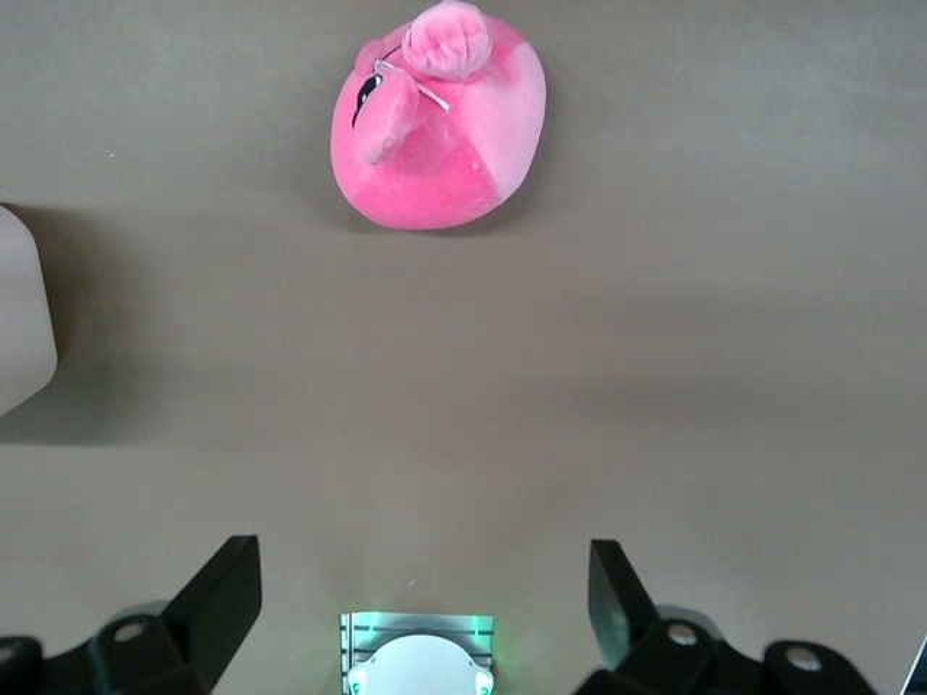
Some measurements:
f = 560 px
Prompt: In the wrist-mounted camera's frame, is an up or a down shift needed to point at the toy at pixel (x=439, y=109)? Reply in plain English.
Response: To line up on the toy at pixel (x=439, y=109), the camera view shows the gripper should go up.

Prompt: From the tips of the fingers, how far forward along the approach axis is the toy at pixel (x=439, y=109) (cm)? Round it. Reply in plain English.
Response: Ignoring sideways offset, the toy at pixel (x=439, y=109) is ahead of the fingertips along the gripper's pointing direction by 24cm.

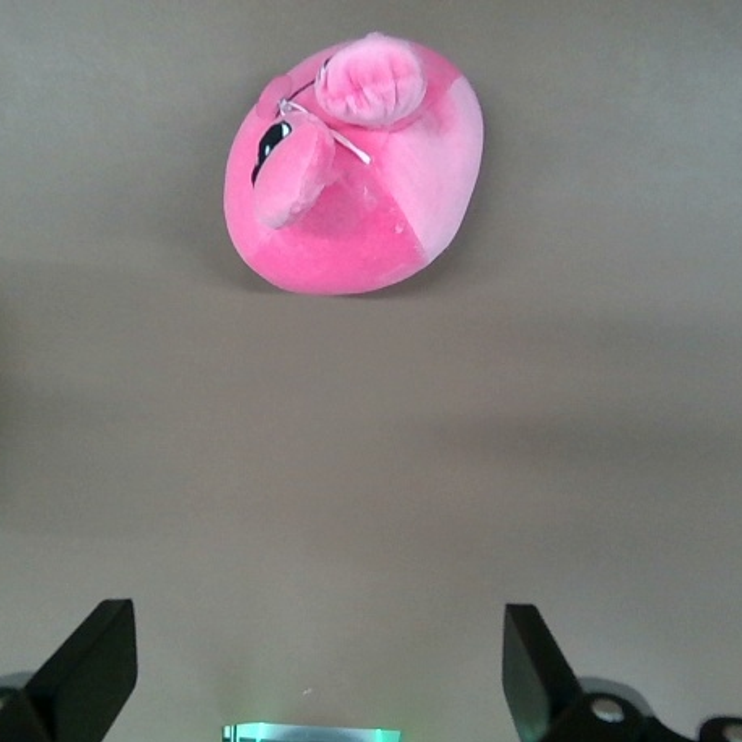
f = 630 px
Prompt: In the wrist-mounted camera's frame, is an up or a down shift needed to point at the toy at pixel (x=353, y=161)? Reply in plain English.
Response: To line up on the toy at pixel (x=353, y=161), the camera view shows the gripper should go up.

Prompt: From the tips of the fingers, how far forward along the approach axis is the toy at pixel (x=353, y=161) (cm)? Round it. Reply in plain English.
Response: Ignoring sideways offset, the toy at pixel (x=353, y=161) is ahead of the fingertips along the gripper's pointing direction by 20cm.

